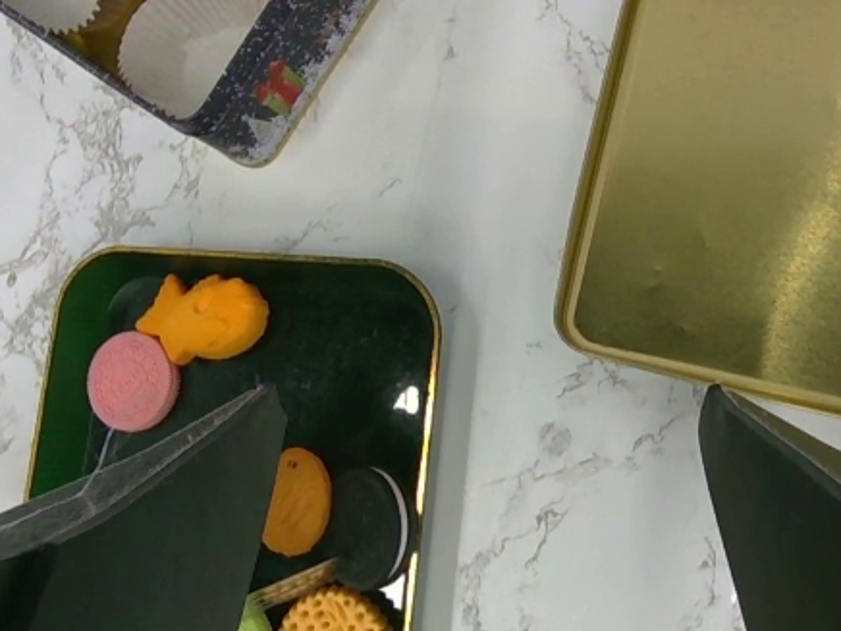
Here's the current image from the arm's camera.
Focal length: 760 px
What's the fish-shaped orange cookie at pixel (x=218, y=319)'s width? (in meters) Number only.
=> 0.034
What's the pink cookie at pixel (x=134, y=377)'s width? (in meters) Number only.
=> 0.043
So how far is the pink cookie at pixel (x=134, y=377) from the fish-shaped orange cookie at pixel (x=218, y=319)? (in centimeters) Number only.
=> 5.5
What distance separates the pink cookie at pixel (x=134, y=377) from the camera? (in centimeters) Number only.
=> 33.4
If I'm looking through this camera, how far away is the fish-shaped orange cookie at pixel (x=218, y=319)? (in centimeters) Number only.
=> 31.5
